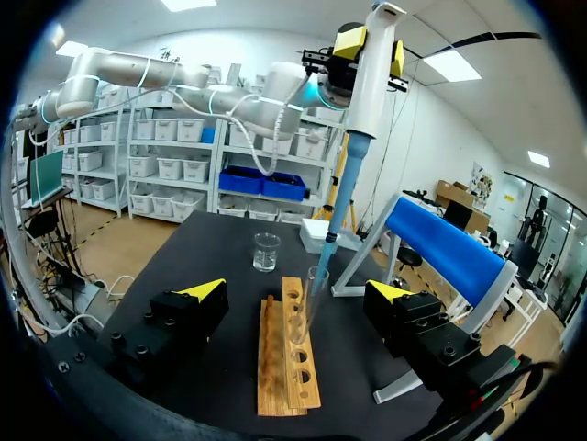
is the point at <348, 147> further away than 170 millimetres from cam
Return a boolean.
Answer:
False
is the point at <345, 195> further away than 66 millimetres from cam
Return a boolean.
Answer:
True
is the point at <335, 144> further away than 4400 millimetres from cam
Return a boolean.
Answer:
False
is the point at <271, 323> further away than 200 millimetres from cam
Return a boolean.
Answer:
True
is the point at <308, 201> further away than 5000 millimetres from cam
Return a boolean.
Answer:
False
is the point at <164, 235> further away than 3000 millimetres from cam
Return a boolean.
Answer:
False
